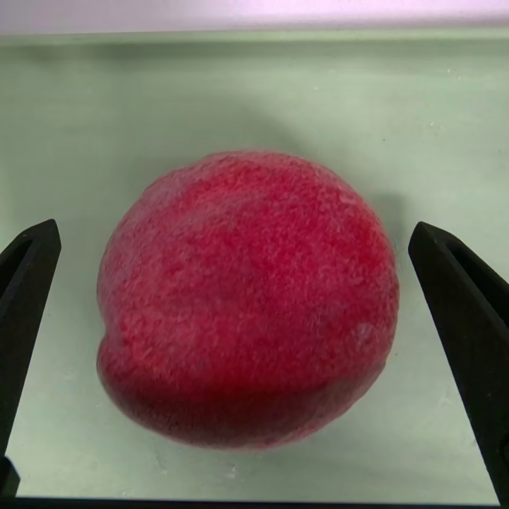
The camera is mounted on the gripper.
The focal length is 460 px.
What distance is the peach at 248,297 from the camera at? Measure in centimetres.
7.8 cm
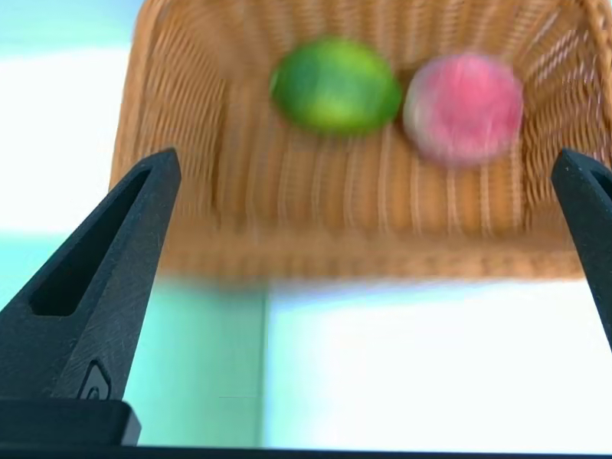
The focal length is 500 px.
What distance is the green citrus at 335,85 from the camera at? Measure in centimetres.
31.1 cm
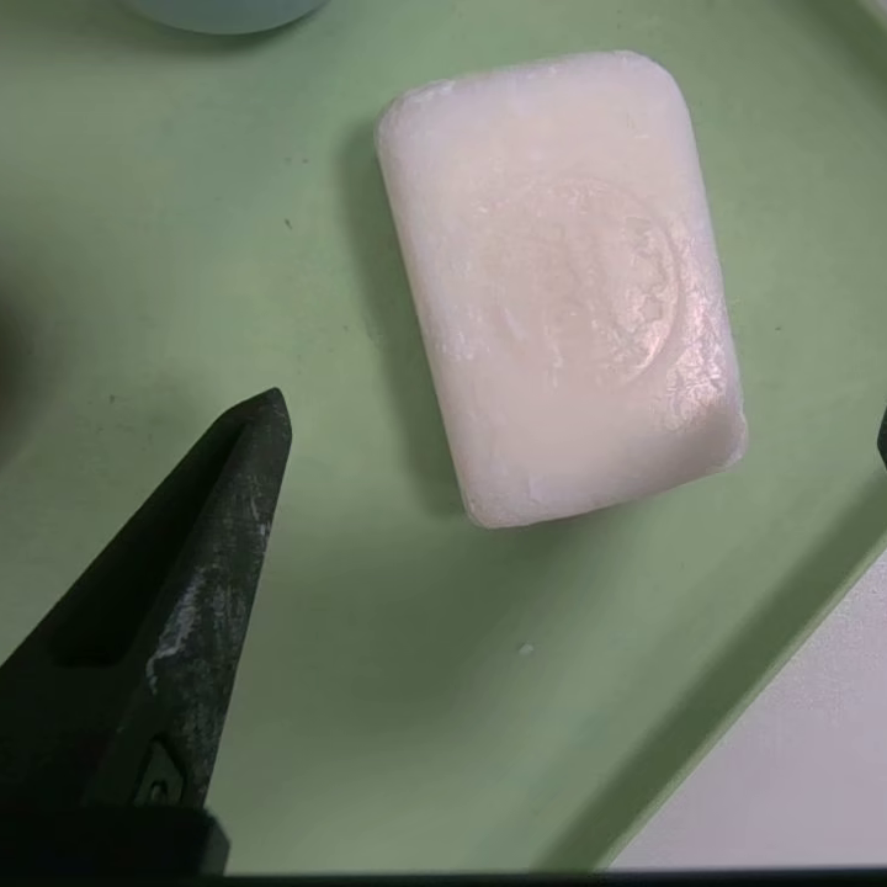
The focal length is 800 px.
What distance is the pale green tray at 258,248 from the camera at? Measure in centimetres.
17.0 cm
